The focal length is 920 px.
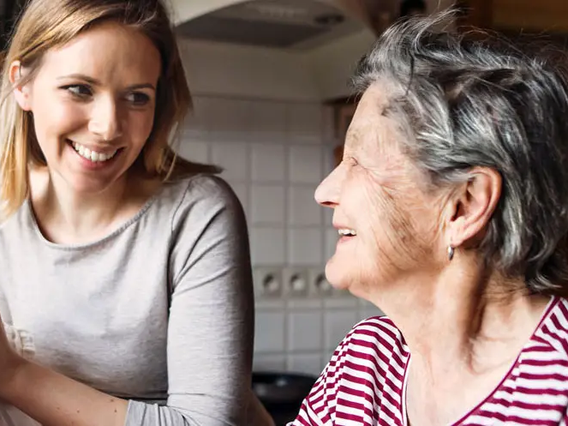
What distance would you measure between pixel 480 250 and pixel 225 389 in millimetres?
307

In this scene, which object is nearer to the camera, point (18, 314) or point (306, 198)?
point (18, 314)

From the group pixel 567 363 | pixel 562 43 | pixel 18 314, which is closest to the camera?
pixel 567 363

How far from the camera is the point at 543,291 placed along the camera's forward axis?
755 millimetres

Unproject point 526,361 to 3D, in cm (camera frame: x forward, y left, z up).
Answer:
(70, -19, -11)

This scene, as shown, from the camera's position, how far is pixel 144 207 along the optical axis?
959 millimetres

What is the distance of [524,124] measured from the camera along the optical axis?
2.28ft

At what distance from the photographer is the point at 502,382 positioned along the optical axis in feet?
2.35

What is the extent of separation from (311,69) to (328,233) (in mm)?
252

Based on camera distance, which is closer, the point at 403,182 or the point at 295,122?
the point at 403,182

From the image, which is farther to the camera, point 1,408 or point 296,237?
point 296,237

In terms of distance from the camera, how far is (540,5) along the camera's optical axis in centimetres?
203

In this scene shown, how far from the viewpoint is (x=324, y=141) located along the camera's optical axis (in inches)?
53.8

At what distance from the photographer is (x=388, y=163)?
0.75 meters

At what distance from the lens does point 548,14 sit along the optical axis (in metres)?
2.06

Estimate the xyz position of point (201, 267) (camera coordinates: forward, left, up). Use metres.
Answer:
(0.92, 0.08, -0.05)

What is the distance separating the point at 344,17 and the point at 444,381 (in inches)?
29.7

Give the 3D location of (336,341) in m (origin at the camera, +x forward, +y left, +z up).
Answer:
(1.44, -0.08, -0.20)

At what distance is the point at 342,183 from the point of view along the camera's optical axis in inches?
30.9

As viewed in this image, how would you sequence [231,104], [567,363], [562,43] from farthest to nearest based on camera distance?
1. [231,104]
2. [562,43]
3. [567,363]

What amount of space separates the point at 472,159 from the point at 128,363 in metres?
0.44

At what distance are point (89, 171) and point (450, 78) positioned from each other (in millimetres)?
420

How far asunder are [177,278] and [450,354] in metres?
0.30
